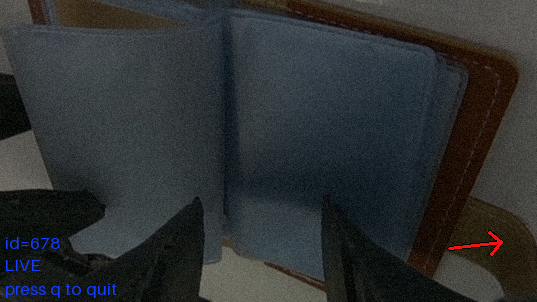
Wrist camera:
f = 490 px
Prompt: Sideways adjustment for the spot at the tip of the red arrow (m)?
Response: Right: 0.067 meters

